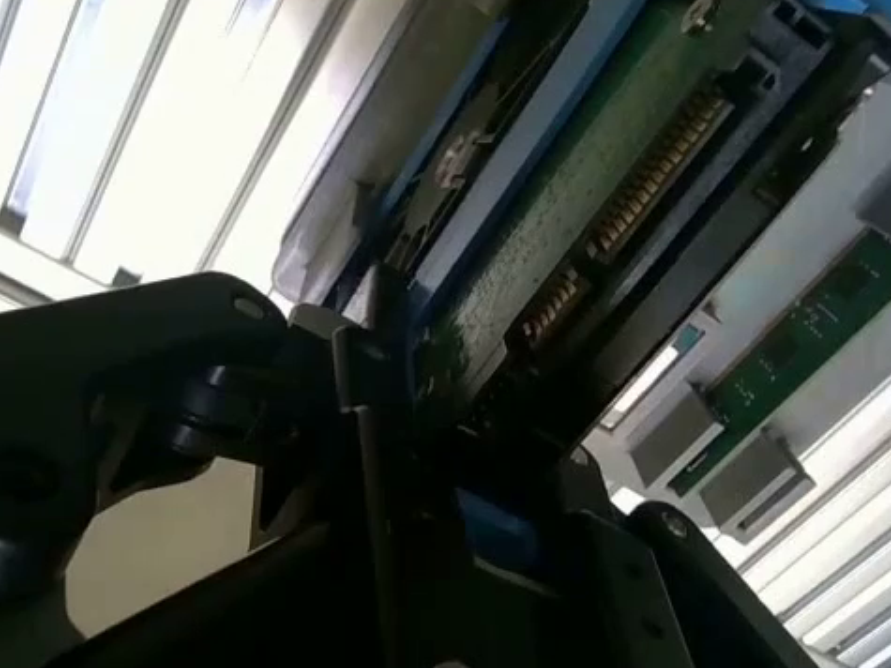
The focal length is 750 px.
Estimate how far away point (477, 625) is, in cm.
7.5
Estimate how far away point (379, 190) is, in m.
0.199
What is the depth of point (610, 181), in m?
0.103
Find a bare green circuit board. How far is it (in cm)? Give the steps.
Location: (875, 271)
Opposite edges: (805, 295), (848, 340)
Size in the image = sqrt((848 - 805)^2 + (340 - 295)^2) = 62 px
True size: about 2.0 cm
Distance from the camera = focal length * true size / size in the image = 750 * 2.0 / 62 = 24.2 cm
